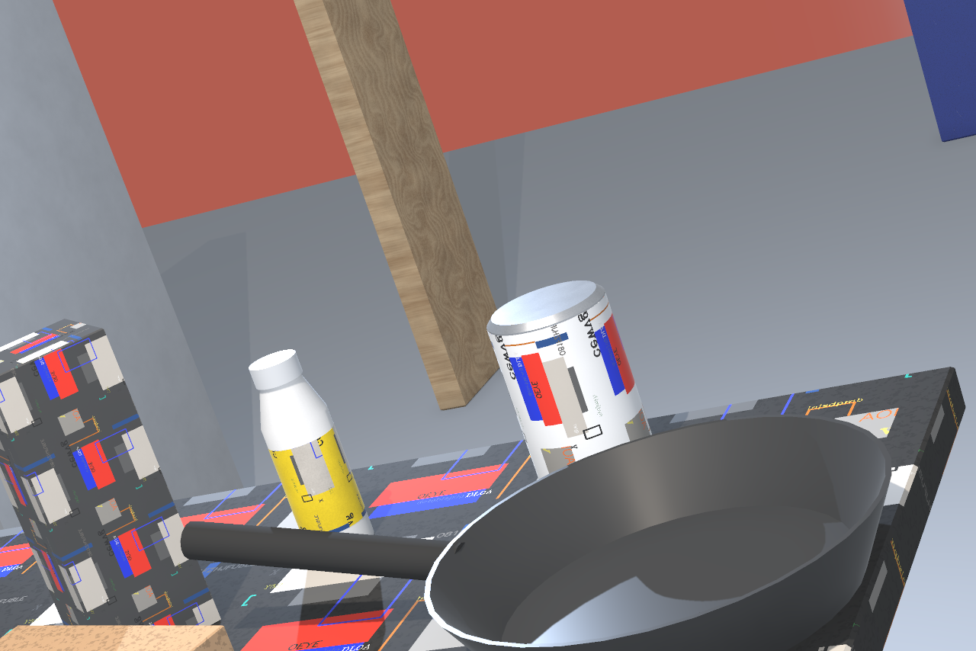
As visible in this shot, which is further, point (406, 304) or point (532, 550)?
point (406, 304)

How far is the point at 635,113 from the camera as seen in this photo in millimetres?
5574

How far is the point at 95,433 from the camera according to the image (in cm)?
110.0

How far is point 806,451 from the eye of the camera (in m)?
1.020

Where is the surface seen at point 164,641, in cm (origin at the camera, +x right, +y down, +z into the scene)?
(-16.0, 15.6, 95.8)

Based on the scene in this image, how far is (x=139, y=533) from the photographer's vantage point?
3.668 ft

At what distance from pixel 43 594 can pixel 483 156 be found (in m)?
4.479

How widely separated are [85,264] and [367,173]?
596mm

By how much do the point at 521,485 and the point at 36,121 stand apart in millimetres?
1959

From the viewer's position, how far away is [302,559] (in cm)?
105.3

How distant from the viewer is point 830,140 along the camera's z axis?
4.514m

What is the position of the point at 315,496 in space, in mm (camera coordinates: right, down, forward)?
(-104, 104, 1172)

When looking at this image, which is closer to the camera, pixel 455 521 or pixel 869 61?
pixel 455 521

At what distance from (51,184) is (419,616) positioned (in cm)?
205.6

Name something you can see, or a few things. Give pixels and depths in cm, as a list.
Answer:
- bottle [306,449]: 116.4 cm

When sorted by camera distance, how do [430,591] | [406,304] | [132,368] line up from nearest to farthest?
1. [430,591]
2. [132,368]
3. [406,304]

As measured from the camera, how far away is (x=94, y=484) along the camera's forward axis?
3.616 ft

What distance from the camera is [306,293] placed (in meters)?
4.789
